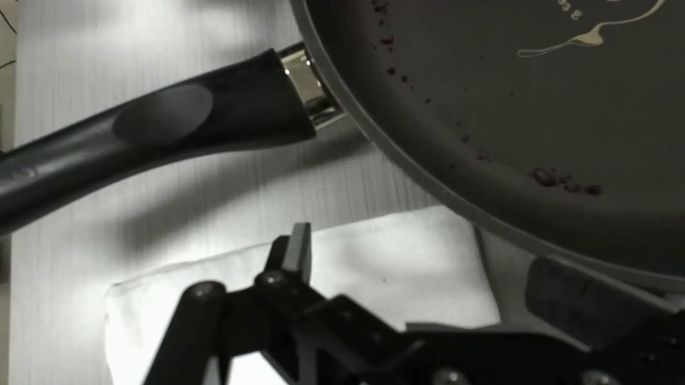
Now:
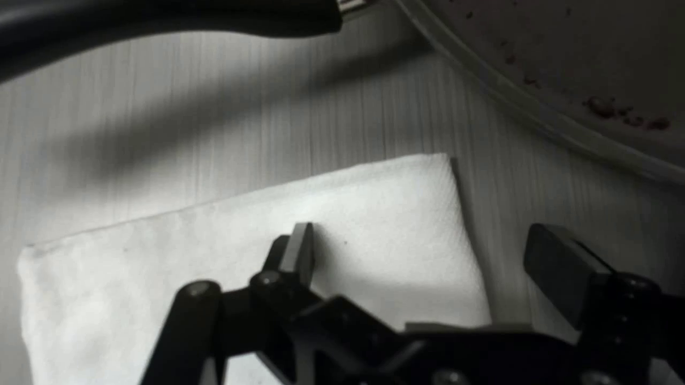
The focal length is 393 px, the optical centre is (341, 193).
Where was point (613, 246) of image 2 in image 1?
hidden
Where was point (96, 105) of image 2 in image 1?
[115, 192]
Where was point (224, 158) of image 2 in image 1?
[228, 234]
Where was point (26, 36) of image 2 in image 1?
[71, 180]
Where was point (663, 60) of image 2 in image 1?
[594, 134]
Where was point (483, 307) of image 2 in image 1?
hidden
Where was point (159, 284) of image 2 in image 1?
hidden
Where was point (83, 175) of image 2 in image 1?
[107, 255]
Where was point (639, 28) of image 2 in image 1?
[573, 106]
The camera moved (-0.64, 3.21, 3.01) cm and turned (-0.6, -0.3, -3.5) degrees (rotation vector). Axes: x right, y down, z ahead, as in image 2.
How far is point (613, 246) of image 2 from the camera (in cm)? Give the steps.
Same point in image 1: hidden, so can't triangulate
Estimated depth ≈ 15.9 cm
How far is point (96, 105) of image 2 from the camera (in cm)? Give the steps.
Same point in image 1: (115, 192)
Lens distortion: small
With the camera's turn undone = (115, 192) rotated by (0.6, 0.3, 3.5) degrees = (118, 174)
Disparity in y = 174 - 105 = 69 px
Pixels from centre = 174 - 193 = -19 px
Depth = (focal length * move down - pixels from centre * move ahead) / disparity = (393 * 3.21 - (-19) * 3.01) / 69 = (1261.53 - (-57.19)) / 69 = 1318.72 / 69 = 19.1 cm
